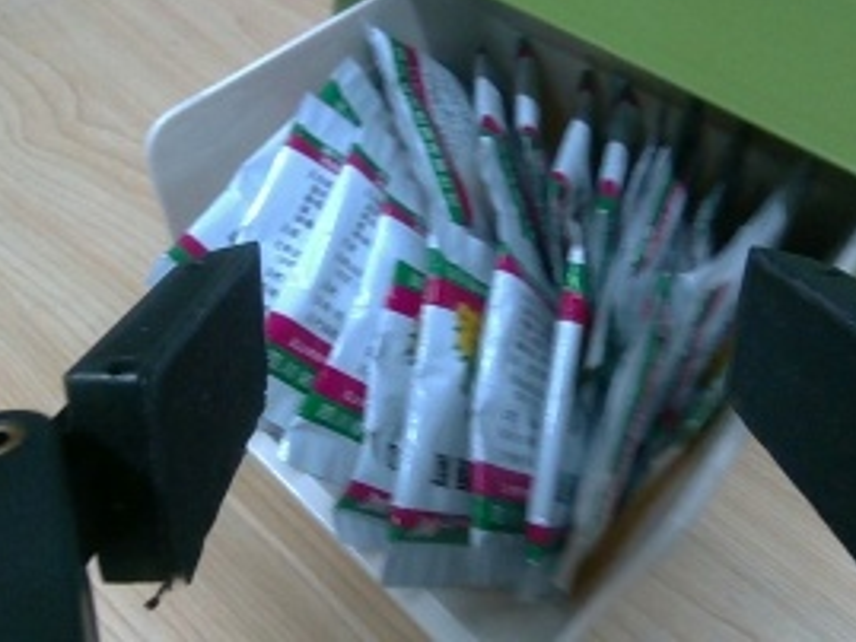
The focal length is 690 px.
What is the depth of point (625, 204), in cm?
16.9
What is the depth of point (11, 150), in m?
0.309
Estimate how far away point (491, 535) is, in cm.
14.3
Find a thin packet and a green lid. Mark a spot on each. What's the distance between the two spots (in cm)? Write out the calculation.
Thin packet: at (431, 560), depth ≈ 14.8 cm
Green lid: at (797, 14), depth ≈ 17.9 cm
Difference across the image ≈ 16.0 cm
Depth difference = 17.9 - 14.8 = 3.1 cm
Straight-line distance = sqrt(difference across the image^2 + depth difference^2) = sqrt(16.0^2 + 3.1^2) = 16.3 cm
